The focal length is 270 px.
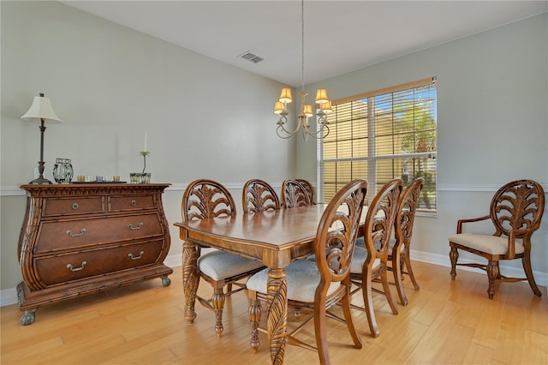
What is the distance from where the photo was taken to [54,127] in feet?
8.09

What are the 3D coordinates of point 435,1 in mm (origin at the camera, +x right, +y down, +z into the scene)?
(1449, -1626, 2467)

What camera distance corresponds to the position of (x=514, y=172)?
2.79 metres

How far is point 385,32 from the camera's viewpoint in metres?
3.01

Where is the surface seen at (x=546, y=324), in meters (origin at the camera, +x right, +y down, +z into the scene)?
(1.90, 0.99, 1.92)

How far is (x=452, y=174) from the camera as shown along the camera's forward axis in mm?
3176

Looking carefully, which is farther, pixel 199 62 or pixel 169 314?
pixel 199 62

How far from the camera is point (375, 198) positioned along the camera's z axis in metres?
1.70

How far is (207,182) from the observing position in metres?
2.25

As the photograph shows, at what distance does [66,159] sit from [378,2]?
3098 millimetres

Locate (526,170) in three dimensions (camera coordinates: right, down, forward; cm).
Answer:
(250, -11, 273)

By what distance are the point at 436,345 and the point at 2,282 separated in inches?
129

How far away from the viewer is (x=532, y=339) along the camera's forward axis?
5.70 ft

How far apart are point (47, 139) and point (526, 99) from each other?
14.9 feet

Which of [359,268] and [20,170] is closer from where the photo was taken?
[359,268]

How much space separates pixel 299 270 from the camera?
5.40 ft

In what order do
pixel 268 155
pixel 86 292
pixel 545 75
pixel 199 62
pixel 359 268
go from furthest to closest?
pixel 268 155 > pixel 199 62 > pixel 545 75 > pixel 86 292 > pixel 359 268

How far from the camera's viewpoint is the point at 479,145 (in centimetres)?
299

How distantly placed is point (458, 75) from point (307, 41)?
1762mm

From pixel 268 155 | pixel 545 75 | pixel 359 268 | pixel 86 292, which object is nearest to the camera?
pixel 359 268

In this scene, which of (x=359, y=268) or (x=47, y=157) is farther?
(x=47, y=157)

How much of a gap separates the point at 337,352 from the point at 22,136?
2.94 meters

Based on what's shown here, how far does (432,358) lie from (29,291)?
277cm
